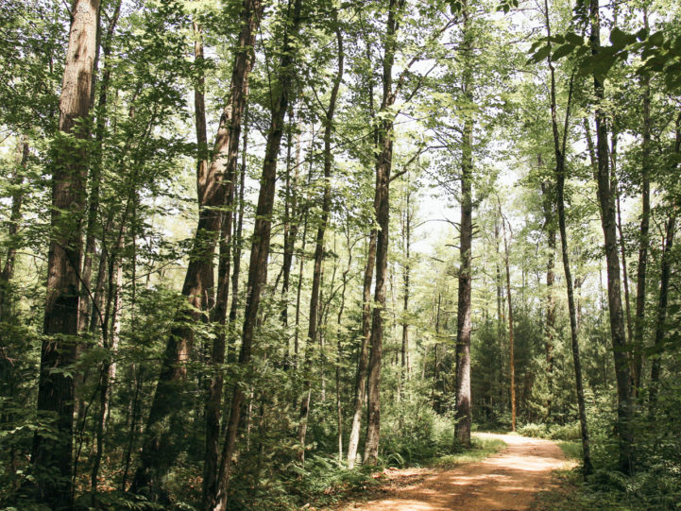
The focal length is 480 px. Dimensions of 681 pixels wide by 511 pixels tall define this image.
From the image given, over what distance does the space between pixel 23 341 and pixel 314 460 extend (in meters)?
6.34

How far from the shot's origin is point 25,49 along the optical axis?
1138 centimetres

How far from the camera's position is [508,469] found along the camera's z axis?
458 inches

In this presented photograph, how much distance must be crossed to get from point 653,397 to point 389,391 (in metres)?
8.73

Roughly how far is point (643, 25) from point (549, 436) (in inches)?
692

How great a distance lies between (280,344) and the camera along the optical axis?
8.48 m

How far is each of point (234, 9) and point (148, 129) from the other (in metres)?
2.16

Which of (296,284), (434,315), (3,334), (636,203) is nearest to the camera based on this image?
(3,334)

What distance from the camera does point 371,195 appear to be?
1208 centimetres

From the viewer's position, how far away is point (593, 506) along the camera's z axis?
6.82 metres

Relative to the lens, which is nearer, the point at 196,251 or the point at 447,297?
the point at 196,251

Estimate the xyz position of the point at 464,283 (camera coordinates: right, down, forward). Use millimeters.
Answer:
(3953, 897, 14871)

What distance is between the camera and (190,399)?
25.2 feet

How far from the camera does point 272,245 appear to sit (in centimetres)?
1088

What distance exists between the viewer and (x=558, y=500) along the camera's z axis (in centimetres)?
816

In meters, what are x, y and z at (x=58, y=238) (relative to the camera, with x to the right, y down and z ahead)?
(-3.47, -0.21, 6.08)

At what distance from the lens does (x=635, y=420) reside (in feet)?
23.4

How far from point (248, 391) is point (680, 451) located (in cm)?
604

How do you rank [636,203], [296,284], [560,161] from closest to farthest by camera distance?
1. [560,161]
2. [296,284]
3. [636,203]

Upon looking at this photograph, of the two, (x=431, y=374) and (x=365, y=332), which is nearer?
(x=365, y=332)

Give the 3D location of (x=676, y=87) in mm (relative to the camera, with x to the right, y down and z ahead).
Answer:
(1590, -793, 2149)

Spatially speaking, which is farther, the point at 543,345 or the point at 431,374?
the point at 431,374

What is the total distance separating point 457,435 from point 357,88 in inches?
432
